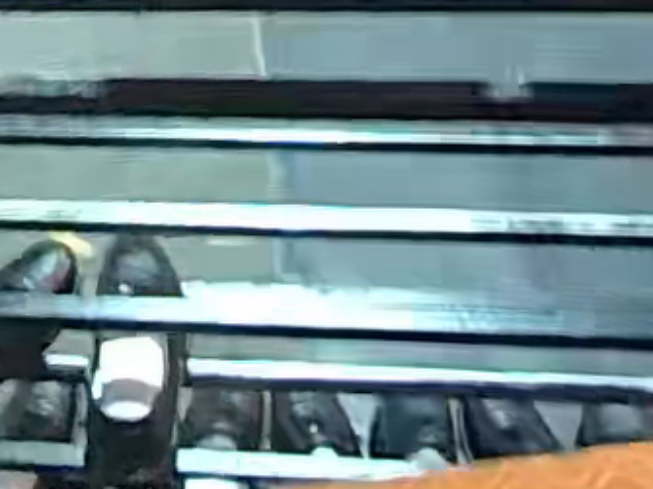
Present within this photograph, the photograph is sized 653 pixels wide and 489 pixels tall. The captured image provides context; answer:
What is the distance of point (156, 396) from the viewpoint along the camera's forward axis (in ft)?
3.242

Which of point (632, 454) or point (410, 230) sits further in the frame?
point (410, 230)

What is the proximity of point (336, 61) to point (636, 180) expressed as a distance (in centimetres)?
84.8

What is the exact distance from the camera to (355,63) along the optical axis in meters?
2.324

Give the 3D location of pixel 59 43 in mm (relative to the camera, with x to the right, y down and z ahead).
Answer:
(-504, -382, 2037)

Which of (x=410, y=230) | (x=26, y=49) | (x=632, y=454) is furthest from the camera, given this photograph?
(x=26, y=49)

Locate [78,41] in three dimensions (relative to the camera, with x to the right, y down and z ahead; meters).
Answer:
(-0.488, -0.403, 2.133)

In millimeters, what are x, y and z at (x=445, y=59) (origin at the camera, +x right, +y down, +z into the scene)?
(237, -379, 2334)

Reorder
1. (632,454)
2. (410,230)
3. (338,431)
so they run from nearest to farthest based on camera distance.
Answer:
(632,454), (338,431), (410,230)

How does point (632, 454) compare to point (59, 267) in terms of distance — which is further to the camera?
point (59, 267)

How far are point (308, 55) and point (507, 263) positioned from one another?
810mm

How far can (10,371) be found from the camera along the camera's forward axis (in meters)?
1.096

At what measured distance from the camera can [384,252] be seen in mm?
1683

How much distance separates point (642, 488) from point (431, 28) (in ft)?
6.259

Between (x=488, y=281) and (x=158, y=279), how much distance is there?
627 millimetres

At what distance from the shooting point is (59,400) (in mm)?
1304

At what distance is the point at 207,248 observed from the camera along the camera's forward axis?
168.2 centimetres

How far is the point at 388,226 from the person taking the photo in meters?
1.667

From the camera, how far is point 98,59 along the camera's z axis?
2041 millimetres

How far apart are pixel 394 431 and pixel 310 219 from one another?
437 mm

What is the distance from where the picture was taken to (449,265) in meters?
1.654

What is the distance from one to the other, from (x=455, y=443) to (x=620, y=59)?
1226 mm

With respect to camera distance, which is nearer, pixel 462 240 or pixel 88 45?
pixel 462 240
